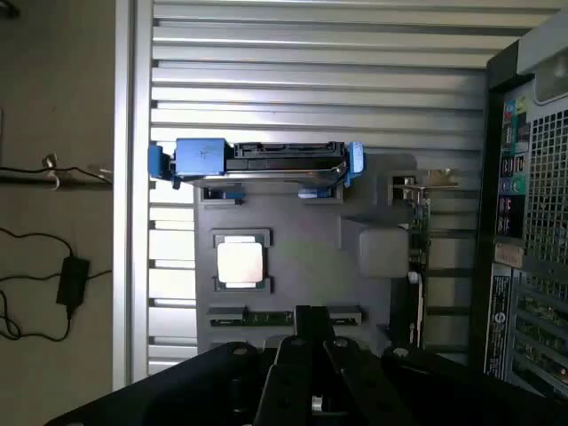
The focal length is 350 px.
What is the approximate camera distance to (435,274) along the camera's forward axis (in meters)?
0.349

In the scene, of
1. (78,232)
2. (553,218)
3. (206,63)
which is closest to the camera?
(553,218)

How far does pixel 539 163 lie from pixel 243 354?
0.285m

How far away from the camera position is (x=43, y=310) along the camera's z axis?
1.211 m

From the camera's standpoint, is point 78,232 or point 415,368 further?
point 78,232

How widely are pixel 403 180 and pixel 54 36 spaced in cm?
139.3

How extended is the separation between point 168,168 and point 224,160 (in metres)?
0.035

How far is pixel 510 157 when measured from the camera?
30.6 cm

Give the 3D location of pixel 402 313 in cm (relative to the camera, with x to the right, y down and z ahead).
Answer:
(9.5, 7.7, 27.9)

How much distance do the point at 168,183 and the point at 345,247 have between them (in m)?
0.186

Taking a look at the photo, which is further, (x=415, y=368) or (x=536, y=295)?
(x=536, y=295)

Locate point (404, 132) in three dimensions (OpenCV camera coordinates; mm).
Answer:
(119, -83, 342)

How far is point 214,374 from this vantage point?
0.091 m

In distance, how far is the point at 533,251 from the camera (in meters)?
0.274

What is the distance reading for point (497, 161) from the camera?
0.321 meters

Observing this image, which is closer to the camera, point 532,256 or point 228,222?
point 532,256

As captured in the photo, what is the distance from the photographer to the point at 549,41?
0.815 ft

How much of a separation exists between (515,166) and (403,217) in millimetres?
103

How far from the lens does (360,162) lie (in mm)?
179

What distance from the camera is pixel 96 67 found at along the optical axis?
1186 millimetres

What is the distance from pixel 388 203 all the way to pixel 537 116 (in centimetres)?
13.4

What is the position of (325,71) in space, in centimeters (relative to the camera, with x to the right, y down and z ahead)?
(4.1, -14.3, 34.2)

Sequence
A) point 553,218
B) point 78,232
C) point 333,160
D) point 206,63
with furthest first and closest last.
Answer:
point 78,232
point 206,63
point 553,218
point 333,160
